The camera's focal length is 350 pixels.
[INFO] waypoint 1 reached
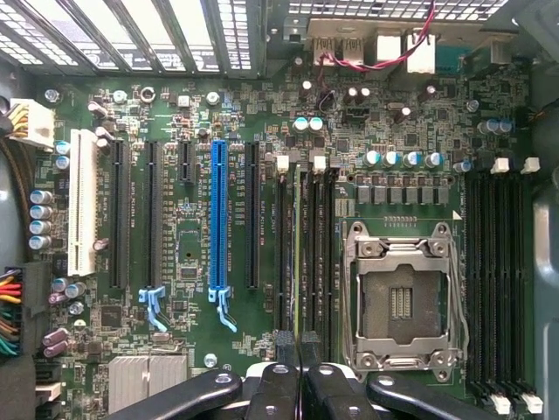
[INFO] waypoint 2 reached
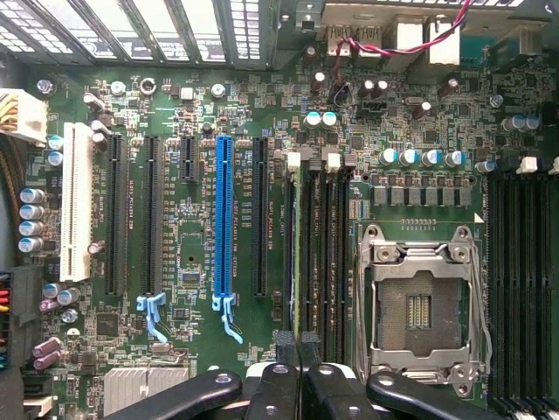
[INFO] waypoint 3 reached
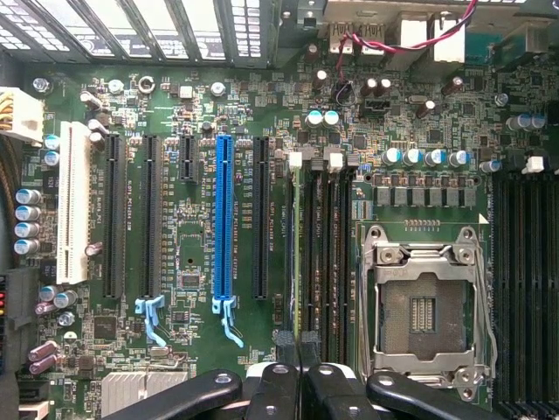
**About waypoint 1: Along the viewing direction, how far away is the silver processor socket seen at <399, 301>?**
22.3 centimetres

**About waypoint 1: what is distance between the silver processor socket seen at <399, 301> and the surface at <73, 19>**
23.8 centimetres

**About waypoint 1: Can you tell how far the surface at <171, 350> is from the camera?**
21.6 centimetres

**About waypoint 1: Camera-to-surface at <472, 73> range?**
22.8 centimetres

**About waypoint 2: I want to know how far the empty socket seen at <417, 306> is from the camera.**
20.7 centimetres

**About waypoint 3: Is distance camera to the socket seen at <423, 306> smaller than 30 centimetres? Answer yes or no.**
Yes

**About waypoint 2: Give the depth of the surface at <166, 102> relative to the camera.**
20.5 centimetres

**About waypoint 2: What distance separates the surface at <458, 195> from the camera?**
20.9 centimetres

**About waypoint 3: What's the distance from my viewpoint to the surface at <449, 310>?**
20.4 centimetres

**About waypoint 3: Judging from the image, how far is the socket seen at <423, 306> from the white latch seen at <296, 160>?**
11.5 centimetres

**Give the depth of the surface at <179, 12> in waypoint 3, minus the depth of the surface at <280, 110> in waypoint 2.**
-5.6 centimetres

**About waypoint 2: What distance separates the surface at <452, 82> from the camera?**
20.1 centimetres

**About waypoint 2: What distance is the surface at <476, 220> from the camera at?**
21.3 centimetres

